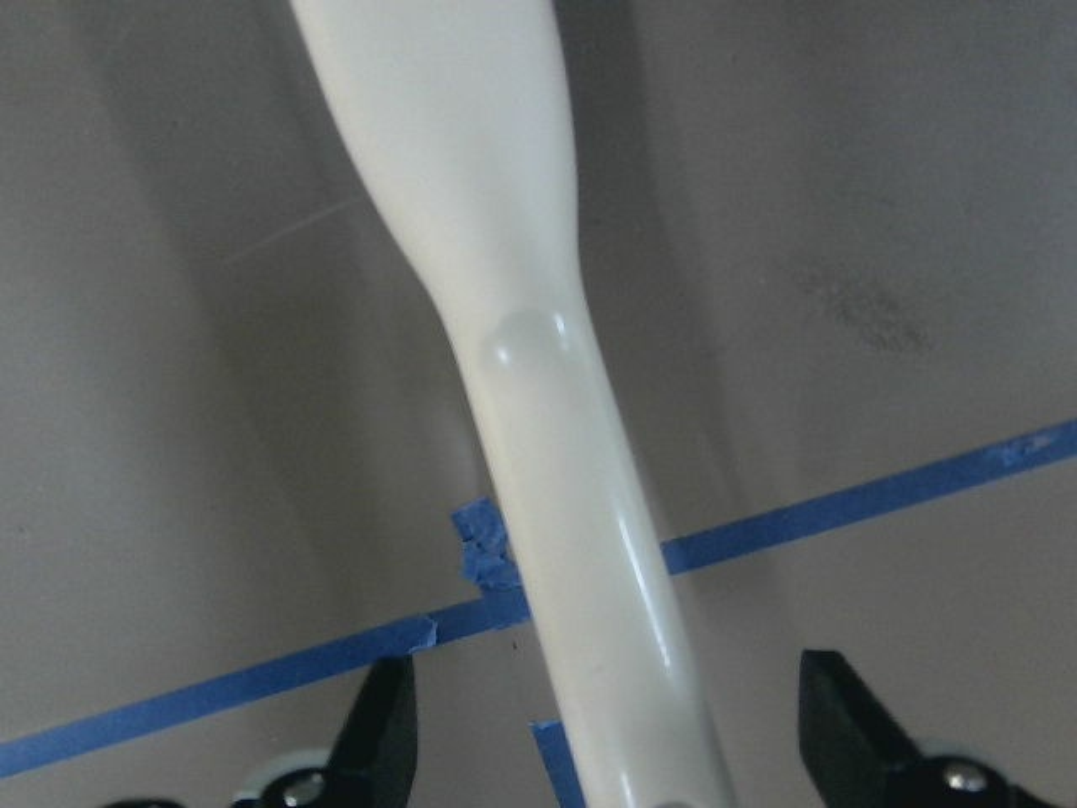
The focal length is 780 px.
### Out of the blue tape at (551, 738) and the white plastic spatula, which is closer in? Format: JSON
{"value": "white plastic spatula"}

